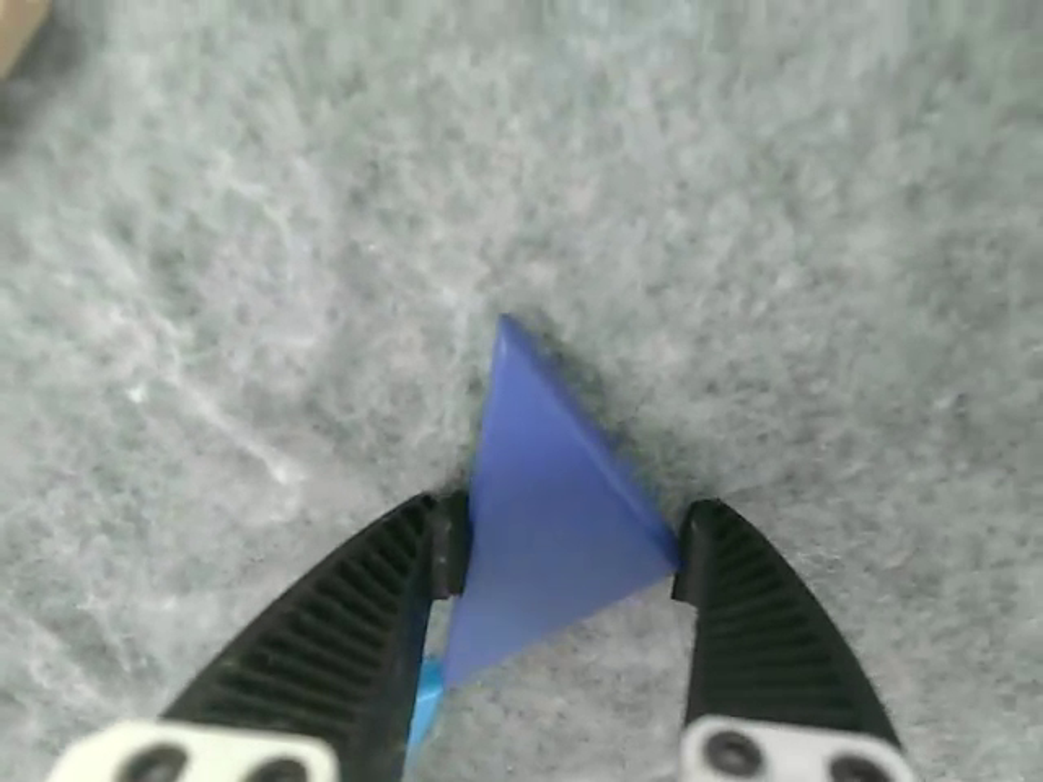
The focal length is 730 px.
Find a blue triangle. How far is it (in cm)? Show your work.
Pixel: (571, 536)
Endpoints: (470, 499), (669, 530)
Span in the image = √((669 − 470)² + (530 − 499)²) = 201 px
True span ≈ 3.4 cm
Distance = focal length × true span / span in the image = 730 × 3.4 / 201 = 12.3 cm
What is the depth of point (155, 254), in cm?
11.2
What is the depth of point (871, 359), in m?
0.12
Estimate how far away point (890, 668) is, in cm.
14.3
